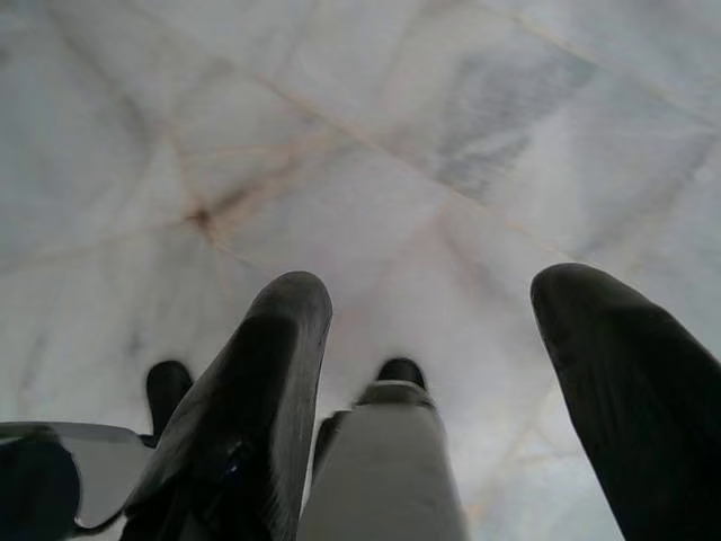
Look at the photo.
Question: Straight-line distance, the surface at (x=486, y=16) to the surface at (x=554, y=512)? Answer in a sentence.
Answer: The direct distance between the surface at (x=486, y=16) and the surface at (x=554, y=512) works out to 678 millimeters.

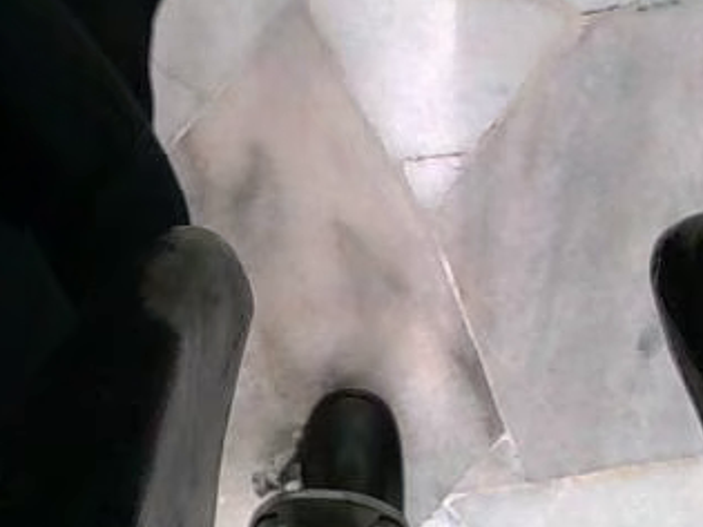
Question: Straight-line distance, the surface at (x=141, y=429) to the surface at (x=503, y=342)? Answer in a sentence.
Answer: The direct distance between the surface at (x=141, y=429) and the surface at (x=503, y=342) works out to 598 millimeters.

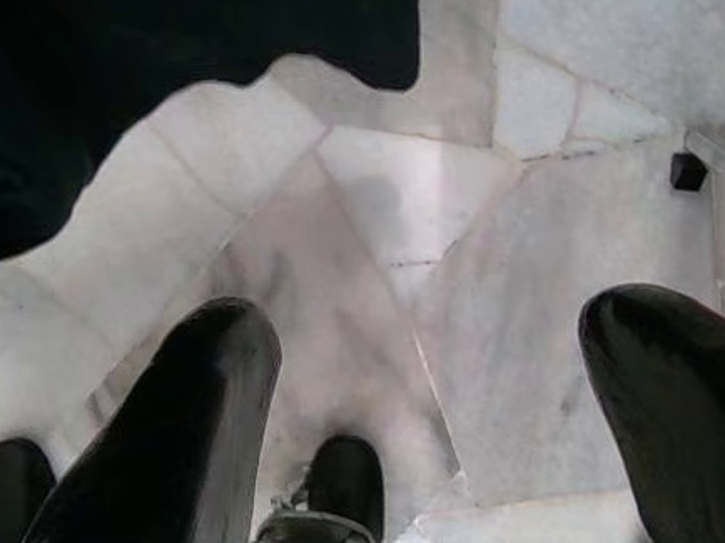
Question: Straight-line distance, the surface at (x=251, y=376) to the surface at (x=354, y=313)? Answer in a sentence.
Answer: The direct distance between the surface at (x=251, y=376) and the surface at (x=354, y=313) works out to 566 millimeters.

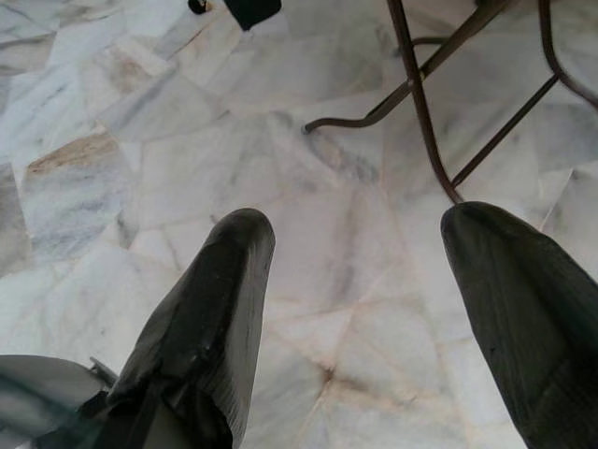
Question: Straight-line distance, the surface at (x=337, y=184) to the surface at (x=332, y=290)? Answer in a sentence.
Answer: The direct distance between the surface at (x=337, y=184) and the surface at (x=332, y=290) works out to 273 millimeters.

